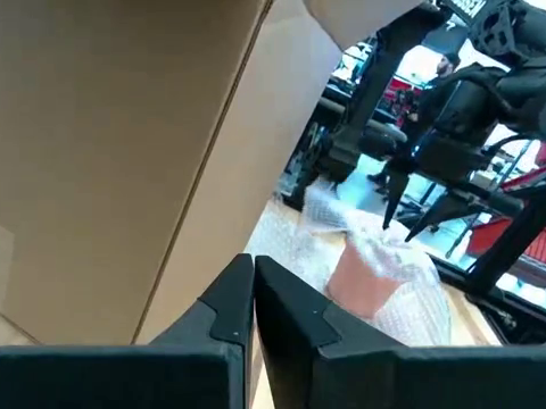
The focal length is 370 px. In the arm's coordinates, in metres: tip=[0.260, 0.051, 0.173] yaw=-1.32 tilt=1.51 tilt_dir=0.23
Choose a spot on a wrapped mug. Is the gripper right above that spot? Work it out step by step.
Wrapped mug: at (370, 273)
Where the gripper would land: below the picture
Error right in the picture ≈ 0.221 m
Error up in the picture ≈ 0.280 m
Picture right, in the arm's axes = (cos(yaw), sin(yaw)) = (cos(-1.32), sin(-1.32)) = (0.248, -0.969)
Picture up, in the arm's axes = (-sin(yaw), cos(yaw)) = (0.969, 0.248)
Move = error right × picture right + error up × picture up = 0.221 × (0.248, -0.969) + 0.280 × (0.969, 0.248) = (0.326, -0.145) m
Target = tip + move = (0.260, 0.051) + (0.326, -0.145) = (0.586, -0.094) m
Length of the move = √(0.326² + (-0.145)²) = 0.357 m
Lined up (within 0.02 m)? 0.357 ≥ 0.02, so no
